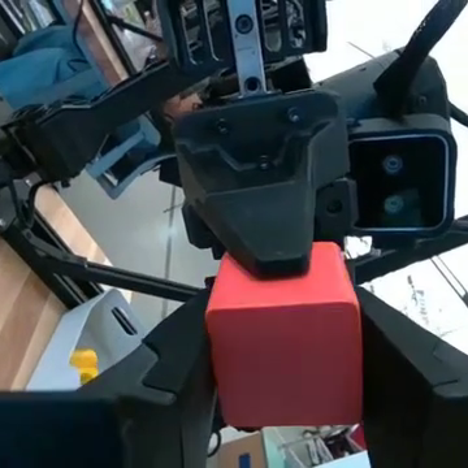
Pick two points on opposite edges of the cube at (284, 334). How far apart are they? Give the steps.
Actual size ≈ 3.1 cm
Endpoints: (282, 280), (288, 425)
Apparent size = √((288 - 282)² + (425 - 280)²) = 145 px
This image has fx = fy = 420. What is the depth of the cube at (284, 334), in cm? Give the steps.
Distance from the camera = focal length × actual size / apparent size = 420 × 3.1 / 145 = 9.0 cm
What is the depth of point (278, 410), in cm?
9.0
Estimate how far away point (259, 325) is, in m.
0.08
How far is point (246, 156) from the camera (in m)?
0.18
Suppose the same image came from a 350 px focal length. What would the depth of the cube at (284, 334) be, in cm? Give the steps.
Distance from the camera = focal length × actual size / apparent size = 350 × 3.1 / 145 = 7.5 cm
